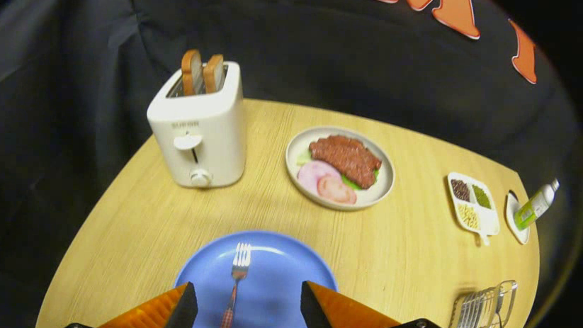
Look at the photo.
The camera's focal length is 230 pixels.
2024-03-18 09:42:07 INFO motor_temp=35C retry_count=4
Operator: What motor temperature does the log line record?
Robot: The log line records a motor temperature of 35C.
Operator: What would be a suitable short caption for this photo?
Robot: Robot gripper above a breakfast table
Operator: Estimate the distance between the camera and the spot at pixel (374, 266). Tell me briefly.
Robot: Somewhere near 29.0 centimeters.
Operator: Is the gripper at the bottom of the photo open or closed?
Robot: Open
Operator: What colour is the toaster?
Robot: The toaster is white.
